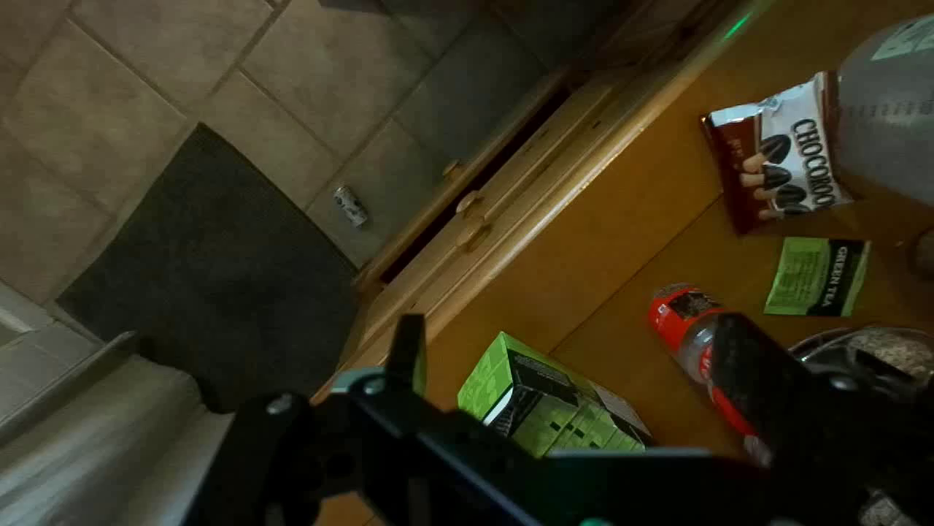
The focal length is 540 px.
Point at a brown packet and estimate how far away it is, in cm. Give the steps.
Position in the image: (770, 141)
Opposite edges: (767, 98), (802, 212)
Size in pixels = √((802 - 767)² + (212 - 98)²) = 119 px
Actual size ≈ 8.6 cm
Depth = focal length · actual size / size in pixels = 540 · 8.6 / 119 = 39.0 cm
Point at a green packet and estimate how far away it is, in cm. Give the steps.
Position in the image: (821, 265)
Opposite edges: (815, 315), (820, 238)
Size in pixels = √((820 - 815)² + (315 - 238)²) = 77 px
Actual size ≈ 6.5 cm
Depth = focal length · actual size / size in pixels = 540 · 6.5 / 77 = 45.6 cm
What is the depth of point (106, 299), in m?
1.33
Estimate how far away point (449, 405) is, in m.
0.45
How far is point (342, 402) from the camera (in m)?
0.12
